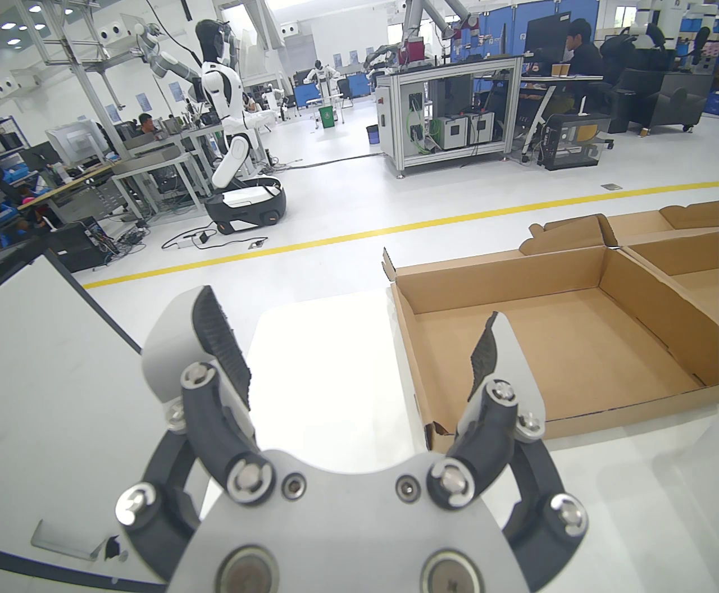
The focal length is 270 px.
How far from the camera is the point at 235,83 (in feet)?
6.59

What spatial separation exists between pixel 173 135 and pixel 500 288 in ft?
13.99

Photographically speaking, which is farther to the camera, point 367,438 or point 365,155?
point 365,155

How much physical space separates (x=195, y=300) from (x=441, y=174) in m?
3.07

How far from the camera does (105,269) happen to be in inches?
95.75

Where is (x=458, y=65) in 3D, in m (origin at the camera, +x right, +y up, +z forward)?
(0.970, 2.116, 2.298)

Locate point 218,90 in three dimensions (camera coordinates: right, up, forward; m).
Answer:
(-0.980, 1.560, 1.900)

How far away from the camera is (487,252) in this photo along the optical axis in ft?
5.42

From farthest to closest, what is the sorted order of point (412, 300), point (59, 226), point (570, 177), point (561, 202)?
point (59, 226), point (570, 177), point (561, 202), point (412, 300)

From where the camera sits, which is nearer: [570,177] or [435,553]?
[435,553]

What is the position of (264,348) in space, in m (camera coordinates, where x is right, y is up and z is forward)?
(-0.136, -0.076, 0.422)

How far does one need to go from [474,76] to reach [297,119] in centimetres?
437.8

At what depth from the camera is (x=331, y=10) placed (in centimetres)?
500.1

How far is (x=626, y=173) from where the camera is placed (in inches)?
83.70

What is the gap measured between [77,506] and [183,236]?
280.2 centimetres

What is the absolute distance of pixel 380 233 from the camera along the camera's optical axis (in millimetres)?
2046

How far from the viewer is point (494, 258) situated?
40.5 centimetres

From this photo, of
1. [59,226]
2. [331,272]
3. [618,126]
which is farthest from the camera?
[618,126]

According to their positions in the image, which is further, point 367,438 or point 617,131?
point 617,131

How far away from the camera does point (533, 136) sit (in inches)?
100.06

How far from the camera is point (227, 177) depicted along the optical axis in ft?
7.66

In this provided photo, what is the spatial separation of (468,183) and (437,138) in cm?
69.1

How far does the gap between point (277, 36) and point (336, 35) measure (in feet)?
4.21
